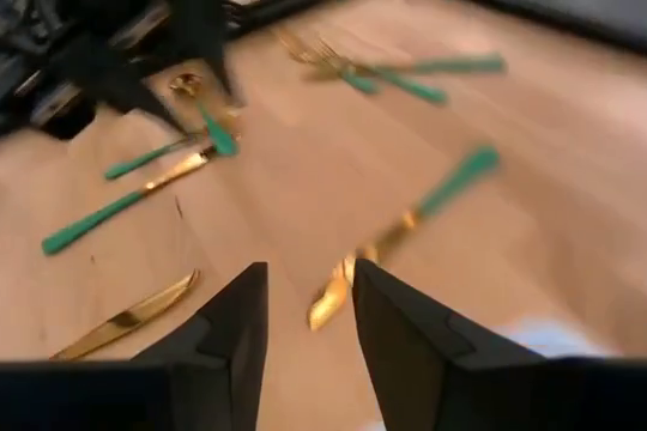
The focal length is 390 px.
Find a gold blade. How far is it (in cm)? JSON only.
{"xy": [144, 311], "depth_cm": 30.5}
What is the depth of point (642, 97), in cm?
35.9
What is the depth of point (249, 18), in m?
0.59
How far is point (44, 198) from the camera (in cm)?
42.5
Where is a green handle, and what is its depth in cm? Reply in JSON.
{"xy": [67, 235], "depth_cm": 37.6}
